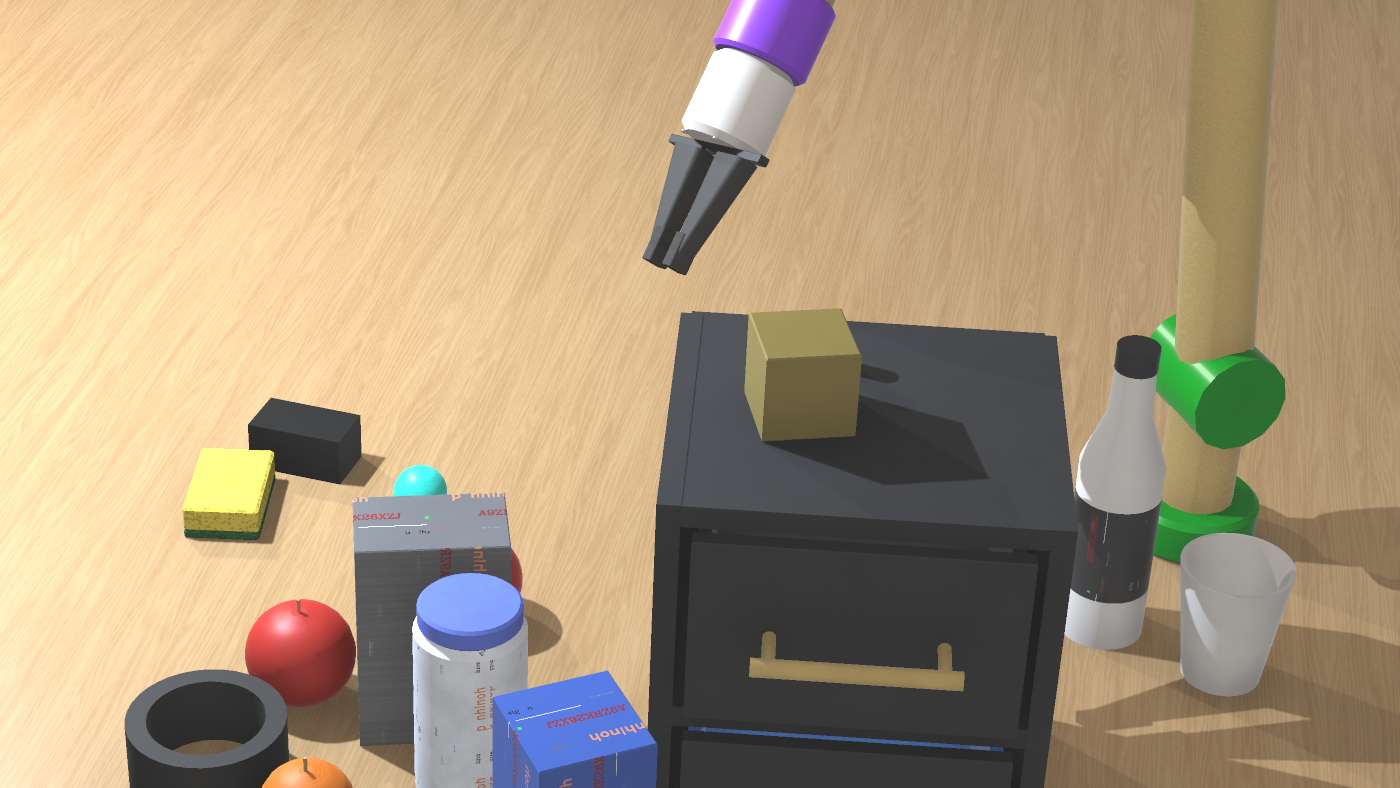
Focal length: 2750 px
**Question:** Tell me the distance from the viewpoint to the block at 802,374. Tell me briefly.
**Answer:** The block at 802,374 sits 1.58 m from the camera.

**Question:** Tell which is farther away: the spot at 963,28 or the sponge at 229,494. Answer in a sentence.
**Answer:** Looking at the spot at 963,28 and the sponge at 229,494, the one further back is the spot at 963,28.

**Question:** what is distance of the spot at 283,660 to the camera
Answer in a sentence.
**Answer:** The spot at 283,660 has a depth from the camera of 1.81 m.

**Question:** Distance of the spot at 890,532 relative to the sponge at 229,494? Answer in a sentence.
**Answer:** The sponge at 229,494 and the spot at 890,532 are 0.66 m apart.

